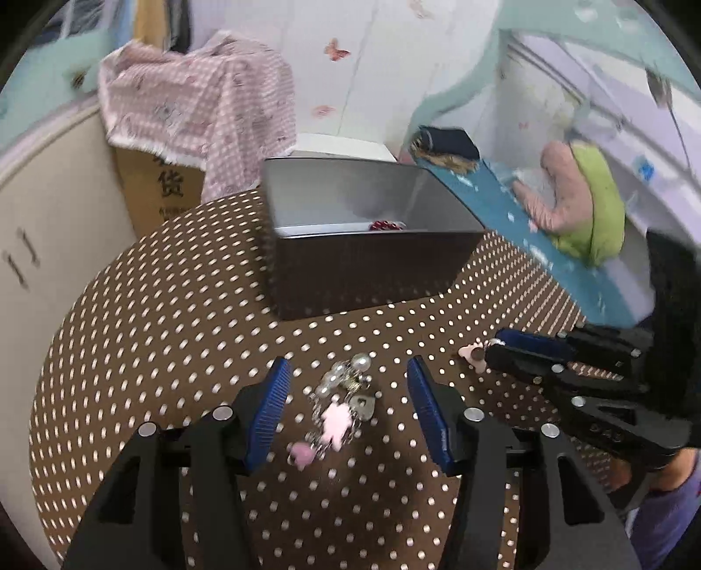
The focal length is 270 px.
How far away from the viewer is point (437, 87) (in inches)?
44.04

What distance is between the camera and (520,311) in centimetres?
23.1

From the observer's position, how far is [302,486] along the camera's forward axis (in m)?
0.110

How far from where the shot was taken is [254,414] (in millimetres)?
77

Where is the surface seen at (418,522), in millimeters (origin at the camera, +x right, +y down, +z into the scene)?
(36, 124, 105)

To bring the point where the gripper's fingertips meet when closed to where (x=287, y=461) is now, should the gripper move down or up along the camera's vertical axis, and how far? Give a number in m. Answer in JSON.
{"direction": "down", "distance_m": 0.051}

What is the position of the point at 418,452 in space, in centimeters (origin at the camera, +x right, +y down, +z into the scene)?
(3.8, 9.1, 13.3)

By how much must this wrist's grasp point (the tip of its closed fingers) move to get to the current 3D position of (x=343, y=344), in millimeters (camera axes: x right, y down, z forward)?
(-5, -3, 39)

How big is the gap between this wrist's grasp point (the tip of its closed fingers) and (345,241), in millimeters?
61

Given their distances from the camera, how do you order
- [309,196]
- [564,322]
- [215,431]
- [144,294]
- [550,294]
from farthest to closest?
[550,294]
[564,322]
[309,196]
[144,294]
[215,431]

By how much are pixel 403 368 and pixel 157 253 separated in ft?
0.689

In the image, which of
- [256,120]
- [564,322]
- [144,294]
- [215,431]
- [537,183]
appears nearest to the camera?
[215,431]

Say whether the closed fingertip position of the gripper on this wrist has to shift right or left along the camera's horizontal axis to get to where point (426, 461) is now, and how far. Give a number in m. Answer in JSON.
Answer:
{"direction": "right", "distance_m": 0.043}

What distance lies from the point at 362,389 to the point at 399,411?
0.026m

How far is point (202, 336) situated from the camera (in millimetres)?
152

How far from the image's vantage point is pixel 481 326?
0.206 meters

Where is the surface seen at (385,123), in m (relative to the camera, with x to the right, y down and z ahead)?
(0.189, -0.954, 1.298)

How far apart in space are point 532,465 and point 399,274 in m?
0.135

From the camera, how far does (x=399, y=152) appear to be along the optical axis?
144.1 centimetres

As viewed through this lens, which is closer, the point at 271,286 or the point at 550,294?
the point at 271,286

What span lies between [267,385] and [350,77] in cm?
150.4

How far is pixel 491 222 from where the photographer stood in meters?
0.979

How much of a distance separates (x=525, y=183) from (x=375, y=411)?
61.44 inches

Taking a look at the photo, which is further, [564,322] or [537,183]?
[537,183]

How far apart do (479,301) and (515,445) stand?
183 mm

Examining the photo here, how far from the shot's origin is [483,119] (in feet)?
4.105

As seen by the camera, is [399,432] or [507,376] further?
[507,376]
